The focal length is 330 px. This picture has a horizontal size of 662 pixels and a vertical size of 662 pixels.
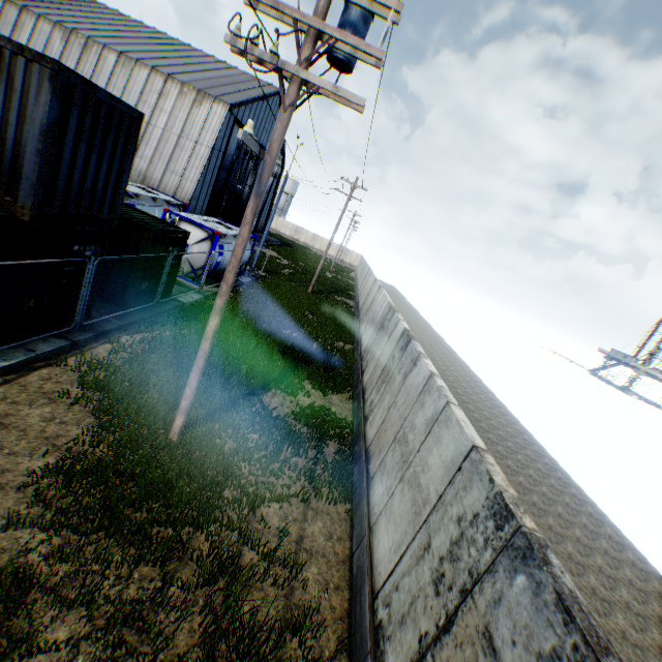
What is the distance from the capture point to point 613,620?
7.99m

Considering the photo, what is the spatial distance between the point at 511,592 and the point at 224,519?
4.97m

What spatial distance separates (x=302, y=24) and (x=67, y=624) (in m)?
8.69

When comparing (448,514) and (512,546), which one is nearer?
(512,546)

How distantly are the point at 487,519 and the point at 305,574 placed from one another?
352 centimetres

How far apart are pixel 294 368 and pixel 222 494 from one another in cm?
620

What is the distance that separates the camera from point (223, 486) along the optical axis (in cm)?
661

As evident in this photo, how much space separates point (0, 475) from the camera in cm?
521

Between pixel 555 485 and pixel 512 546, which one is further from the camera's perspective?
pixel 555 485

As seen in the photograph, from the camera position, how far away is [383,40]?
203 inches

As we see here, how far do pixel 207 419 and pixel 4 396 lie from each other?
153 inches

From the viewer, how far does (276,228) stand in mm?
74500

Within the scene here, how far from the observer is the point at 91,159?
24.7 ft

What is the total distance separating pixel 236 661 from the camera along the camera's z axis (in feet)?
14.3

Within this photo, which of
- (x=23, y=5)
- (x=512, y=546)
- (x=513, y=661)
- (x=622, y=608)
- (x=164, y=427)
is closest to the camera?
(x=513, y=661)

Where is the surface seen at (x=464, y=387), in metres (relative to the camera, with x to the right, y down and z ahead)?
(8.91, 3.75, 22.02)

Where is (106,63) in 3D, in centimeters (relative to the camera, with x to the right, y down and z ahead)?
(-1918, -2280, 2822)

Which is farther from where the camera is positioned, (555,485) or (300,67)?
(555,485)

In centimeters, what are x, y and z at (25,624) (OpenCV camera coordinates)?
(-357, 342, 387)

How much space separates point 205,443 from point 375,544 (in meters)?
4.19

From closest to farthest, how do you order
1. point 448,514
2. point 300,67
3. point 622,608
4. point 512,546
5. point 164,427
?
1. point 512,546
2. point 448,514
3. point 300,67
4. point 164,427
5. point 622,608

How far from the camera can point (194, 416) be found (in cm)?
821

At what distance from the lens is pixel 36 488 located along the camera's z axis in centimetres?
516
